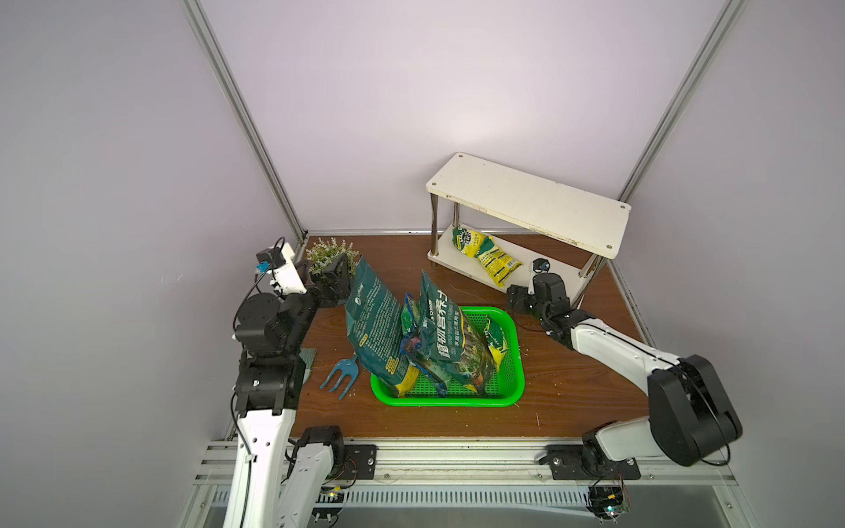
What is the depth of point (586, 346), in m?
0.596
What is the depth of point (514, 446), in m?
0.779
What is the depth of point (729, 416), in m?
0.437
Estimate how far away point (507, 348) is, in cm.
84.8
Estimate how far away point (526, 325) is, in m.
0.980
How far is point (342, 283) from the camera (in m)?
0.577
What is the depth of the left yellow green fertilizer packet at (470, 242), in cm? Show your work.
Endpoints: (451, 237), (489, 248)
Real size ~ 13.0 cm
Apparent size = sqrt((489 - 451)**2 + (248 - 237)**2) = 40 px
Focal length ~ 320 px
Depth = focal length * real size / apparent size = 320 * 13.0 / 40 = 104.0 cm
